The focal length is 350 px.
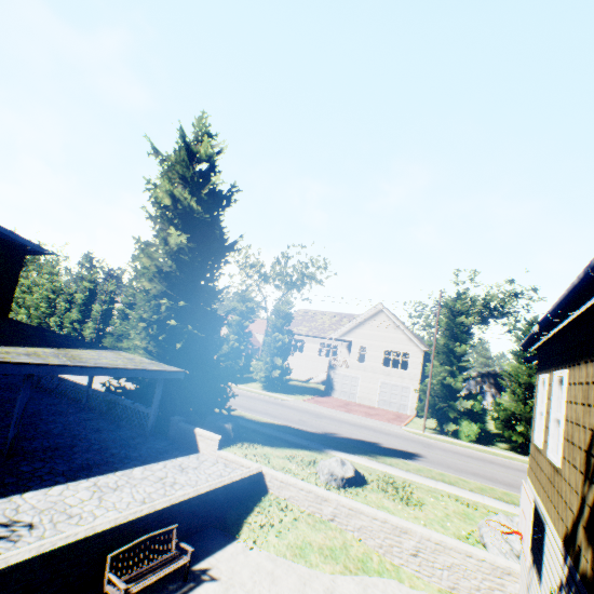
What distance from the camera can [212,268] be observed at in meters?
17.1

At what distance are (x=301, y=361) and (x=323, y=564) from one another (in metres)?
38.6

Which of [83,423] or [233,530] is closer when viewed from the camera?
[233,530]

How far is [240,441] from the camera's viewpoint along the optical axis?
16.2m

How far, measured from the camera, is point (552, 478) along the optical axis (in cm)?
612

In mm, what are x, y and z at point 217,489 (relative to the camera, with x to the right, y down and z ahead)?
(-2392, 5816, 10067)

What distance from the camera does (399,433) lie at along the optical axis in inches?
1026

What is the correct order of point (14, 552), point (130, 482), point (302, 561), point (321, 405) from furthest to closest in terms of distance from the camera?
point (321, 405) → point (130, 482) → point (302, 561) → point (14, 552)

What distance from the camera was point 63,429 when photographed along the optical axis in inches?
525

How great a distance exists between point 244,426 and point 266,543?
9719 mm

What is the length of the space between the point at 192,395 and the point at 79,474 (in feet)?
25.3

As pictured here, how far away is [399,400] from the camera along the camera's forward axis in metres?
36.1

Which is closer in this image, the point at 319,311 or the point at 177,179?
the point at 177,179

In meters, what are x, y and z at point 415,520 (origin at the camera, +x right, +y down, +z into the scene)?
(3.98, 7.56, 11.48)

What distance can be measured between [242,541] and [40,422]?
9969 millimetres

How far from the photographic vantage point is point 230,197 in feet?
55.9

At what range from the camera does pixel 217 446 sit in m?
13.3

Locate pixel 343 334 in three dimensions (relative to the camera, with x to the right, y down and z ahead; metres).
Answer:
(5.45, 4.48, 40.51)

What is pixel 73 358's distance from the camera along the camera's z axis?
11.6 meters

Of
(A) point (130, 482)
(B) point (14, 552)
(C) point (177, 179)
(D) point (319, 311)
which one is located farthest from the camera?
(D) point (319, 311)

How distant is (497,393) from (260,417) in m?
49.3

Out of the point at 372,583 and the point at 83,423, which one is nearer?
the point at 372,583

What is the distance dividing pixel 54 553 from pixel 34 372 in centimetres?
575
